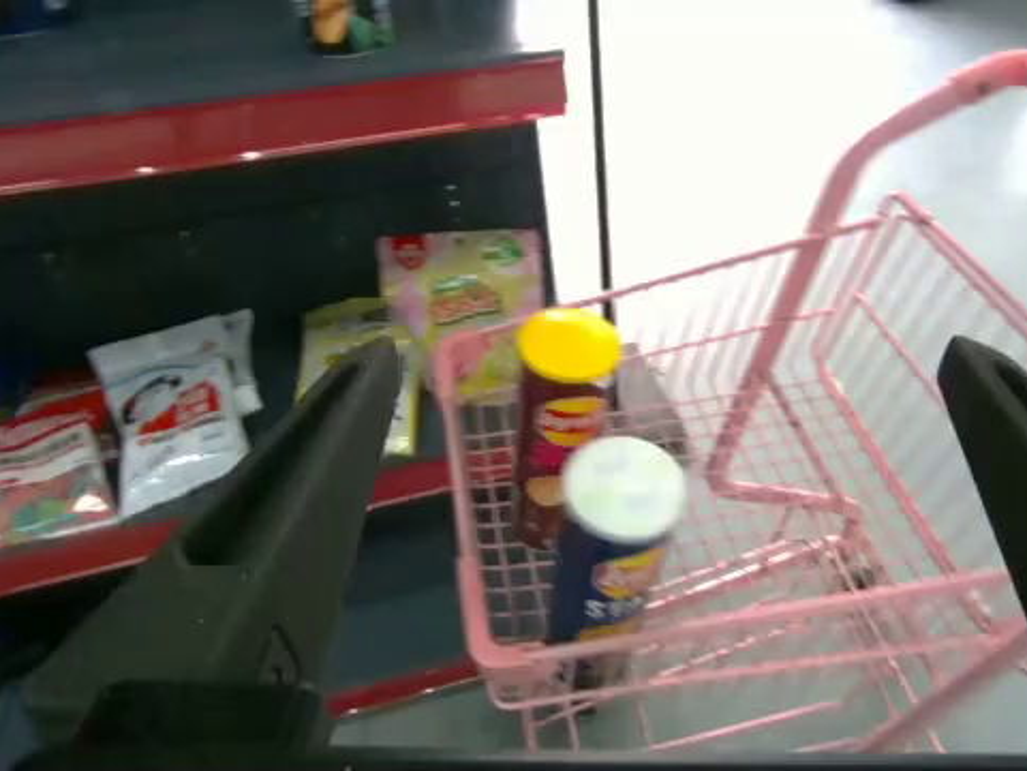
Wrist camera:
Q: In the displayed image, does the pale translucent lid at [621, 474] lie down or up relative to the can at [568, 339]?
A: down
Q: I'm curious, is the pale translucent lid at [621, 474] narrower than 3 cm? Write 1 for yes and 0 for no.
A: 0
